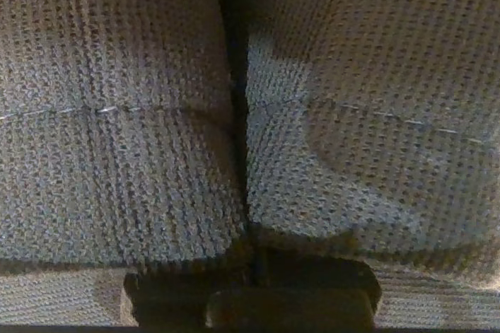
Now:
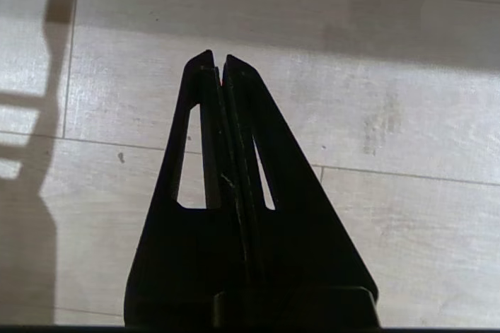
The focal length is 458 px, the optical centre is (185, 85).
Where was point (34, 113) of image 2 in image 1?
out of view
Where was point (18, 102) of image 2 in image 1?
out of view
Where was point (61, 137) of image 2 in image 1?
out of view
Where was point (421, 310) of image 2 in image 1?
out of view
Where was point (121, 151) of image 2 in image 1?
out of view
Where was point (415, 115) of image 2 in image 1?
out of view
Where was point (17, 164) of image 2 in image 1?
out of view
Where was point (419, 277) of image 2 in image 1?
out of view
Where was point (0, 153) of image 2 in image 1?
out of view
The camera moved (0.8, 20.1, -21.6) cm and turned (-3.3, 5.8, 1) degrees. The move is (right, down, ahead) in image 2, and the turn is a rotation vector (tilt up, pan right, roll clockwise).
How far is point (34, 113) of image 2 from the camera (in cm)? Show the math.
Match in image 1: out of view, so can't triangulate
Depth by eye ≈ 49.8 cm
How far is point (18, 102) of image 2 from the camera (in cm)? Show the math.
Match in image 1: out of view, so can't triangulate
Depth by eye ≈ 49.7 cm
